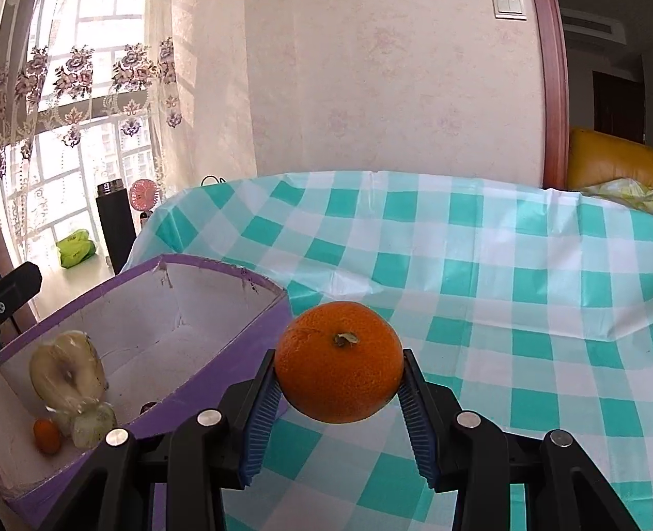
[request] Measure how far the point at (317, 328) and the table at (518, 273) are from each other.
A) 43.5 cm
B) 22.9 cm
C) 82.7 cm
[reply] A) 43.5 cm
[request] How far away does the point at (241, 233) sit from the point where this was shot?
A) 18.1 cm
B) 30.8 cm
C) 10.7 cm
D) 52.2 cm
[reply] D) 52.2 cm
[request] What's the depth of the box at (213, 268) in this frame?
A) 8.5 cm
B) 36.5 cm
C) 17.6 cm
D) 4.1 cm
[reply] B) 36.5 cm
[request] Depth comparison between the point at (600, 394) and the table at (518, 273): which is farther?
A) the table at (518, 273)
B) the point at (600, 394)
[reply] A) the table at (518, 273)
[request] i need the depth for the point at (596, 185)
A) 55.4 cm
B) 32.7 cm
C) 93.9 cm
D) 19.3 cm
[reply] C) 93.9 cm
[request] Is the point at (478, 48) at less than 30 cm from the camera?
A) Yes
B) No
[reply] B) No
